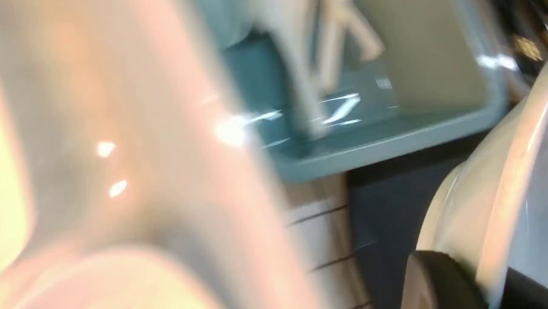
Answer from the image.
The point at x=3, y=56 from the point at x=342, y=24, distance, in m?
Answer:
0.264 m.
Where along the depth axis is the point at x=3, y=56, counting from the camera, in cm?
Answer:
36.7 cm.
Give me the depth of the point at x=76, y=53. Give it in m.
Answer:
0.382 m.
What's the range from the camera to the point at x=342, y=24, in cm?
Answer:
46.3 cm.
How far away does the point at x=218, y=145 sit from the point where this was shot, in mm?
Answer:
264 mm.
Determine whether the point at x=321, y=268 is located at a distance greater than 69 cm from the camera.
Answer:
No.
